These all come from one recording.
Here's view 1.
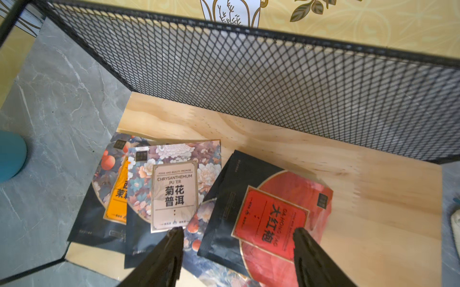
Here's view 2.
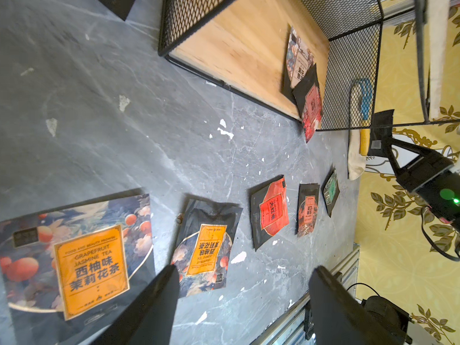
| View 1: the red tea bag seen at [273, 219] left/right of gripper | right |
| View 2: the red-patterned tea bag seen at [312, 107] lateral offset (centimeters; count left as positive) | -11.3 |
